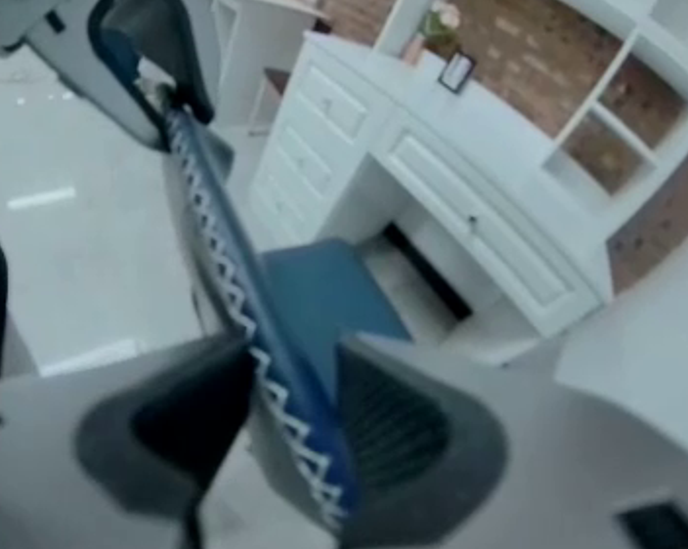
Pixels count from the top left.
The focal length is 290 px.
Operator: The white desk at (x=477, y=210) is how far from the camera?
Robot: 597 mm
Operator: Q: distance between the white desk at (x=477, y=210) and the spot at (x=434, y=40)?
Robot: 921 mm
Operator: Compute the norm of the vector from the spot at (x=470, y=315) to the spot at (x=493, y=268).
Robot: 822 mm
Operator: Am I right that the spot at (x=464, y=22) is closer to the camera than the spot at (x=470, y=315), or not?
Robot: yes
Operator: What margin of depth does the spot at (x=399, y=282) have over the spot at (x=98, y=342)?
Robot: 729 mm
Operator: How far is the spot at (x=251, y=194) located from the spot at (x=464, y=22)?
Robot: 1141 mm
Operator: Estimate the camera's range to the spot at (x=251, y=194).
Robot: 1139 mm
